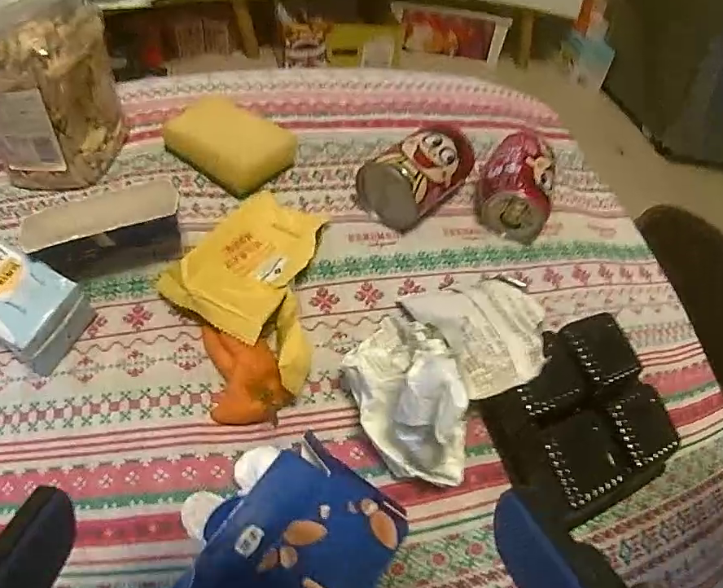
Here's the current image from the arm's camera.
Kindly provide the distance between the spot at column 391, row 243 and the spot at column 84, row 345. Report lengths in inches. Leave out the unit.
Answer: 8.2
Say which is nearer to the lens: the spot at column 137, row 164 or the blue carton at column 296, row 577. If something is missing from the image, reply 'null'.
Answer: blue carton at column 296, row 577
